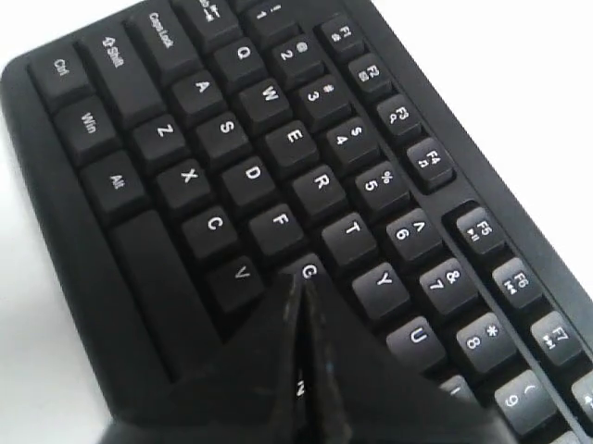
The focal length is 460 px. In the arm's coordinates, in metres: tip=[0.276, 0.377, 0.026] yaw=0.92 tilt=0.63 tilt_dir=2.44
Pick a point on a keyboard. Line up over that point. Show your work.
Keyboard: at (219, 145)
Spot straight below the gripper: (297, 330)
Error right in the image: about -0.028 m
Error up in the image: about 0.059 m
Image right, in the arm's axes = (cos(yaw), sin(yaw)) = (cos(0.92), sin(0.92)) = (0.606, 0.796)
Image up, in the arm's axes = (-sin(yaw), cos(yaw)) = (-0.796, 0.606)
Move = error right * image right + error up * image up = -0.028 * (0.606, 0.796) + 0.059 * (-0.796, 0.606) = (-0.064, 0.013) m
Goal = tip + move = (0.276, 0.377) + (-0.064, 0.013) = (0.212, 0.390) m
Distance to move = sqrt((-0.064)^2 + 0.013^2) = 0.065 m
Lined up to begin with (within 0.02 m)? 0.065 >= 0.02, so no
